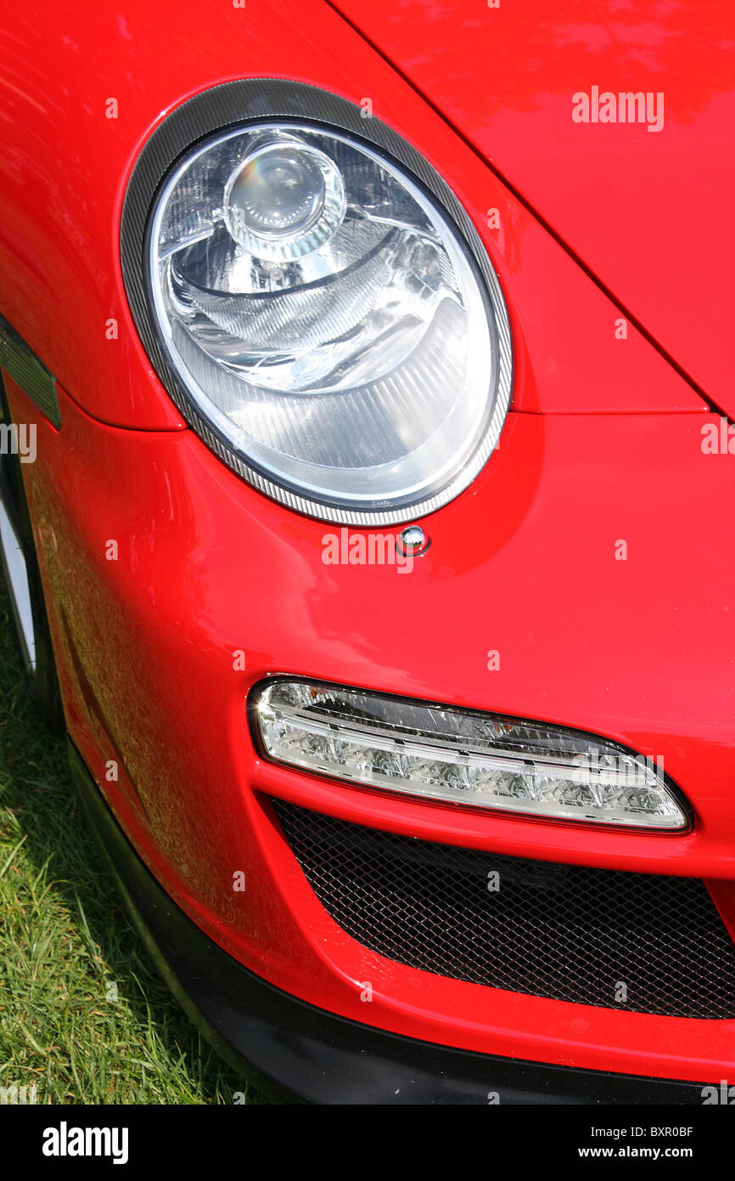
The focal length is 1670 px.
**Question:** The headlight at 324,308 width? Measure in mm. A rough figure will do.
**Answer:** about 201mm

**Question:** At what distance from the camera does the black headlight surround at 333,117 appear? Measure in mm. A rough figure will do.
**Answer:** about 1005mm

